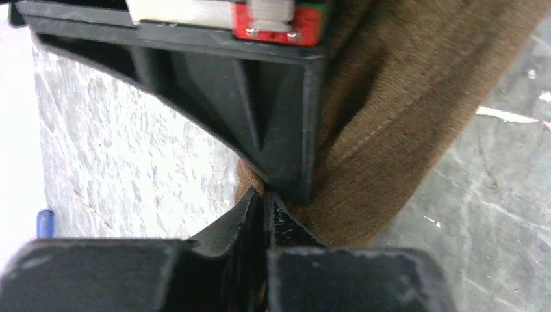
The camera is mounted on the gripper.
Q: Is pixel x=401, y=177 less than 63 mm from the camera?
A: No
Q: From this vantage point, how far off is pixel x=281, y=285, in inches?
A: 1.2 in
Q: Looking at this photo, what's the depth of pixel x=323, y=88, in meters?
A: 0.082 m
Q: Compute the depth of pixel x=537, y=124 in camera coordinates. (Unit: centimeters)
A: 9.5 cm
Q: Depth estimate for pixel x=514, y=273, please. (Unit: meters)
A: 0.105 m
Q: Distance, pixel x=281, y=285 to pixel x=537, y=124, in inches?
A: 4.4 in
